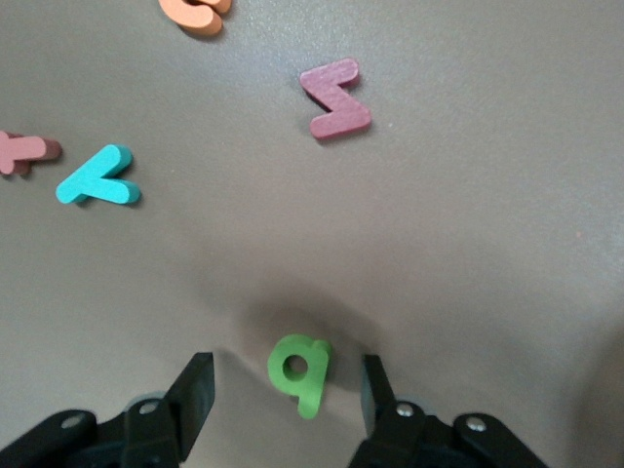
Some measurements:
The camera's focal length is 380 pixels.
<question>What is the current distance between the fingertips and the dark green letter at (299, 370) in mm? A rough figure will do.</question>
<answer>6</answer>
